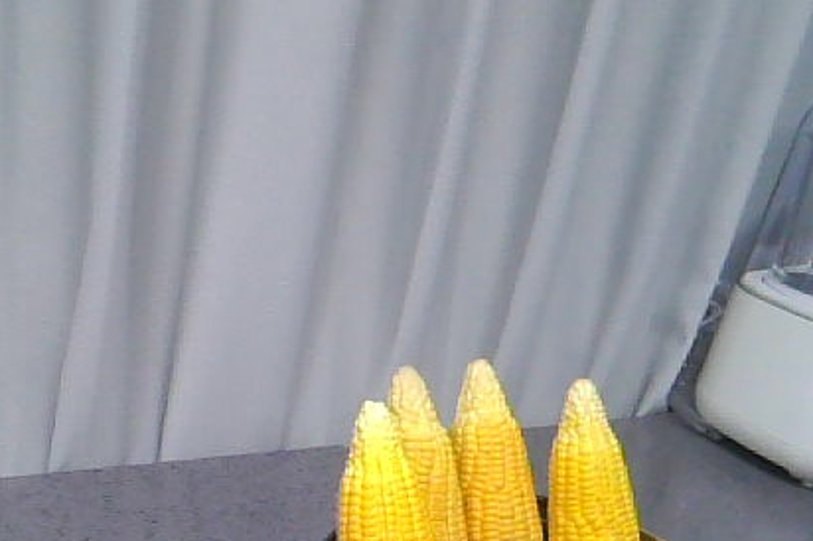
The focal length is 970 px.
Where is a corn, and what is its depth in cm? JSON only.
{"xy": [496, 474], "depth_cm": 49.6}
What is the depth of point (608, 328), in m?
0.978
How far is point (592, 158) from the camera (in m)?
0.866
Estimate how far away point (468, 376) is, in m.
0.515
